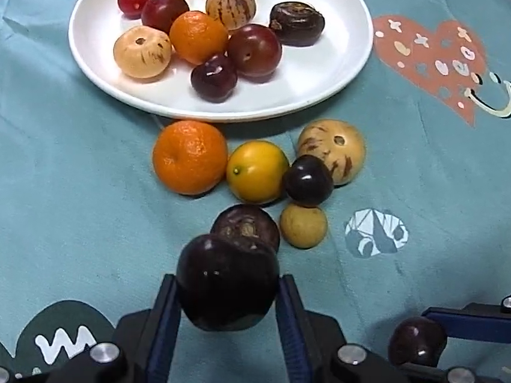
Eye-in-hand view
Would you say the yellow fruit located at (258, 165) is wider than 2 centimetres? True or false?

true

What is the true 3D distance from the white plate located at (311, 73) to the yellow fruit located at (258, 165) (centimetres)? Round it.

Around 11 centimetres, point to point.

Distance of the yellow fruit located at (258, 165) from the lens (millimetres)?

About 209 millimetres.

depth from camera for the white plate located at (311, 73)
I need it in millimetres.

275 millimetres from the camera.

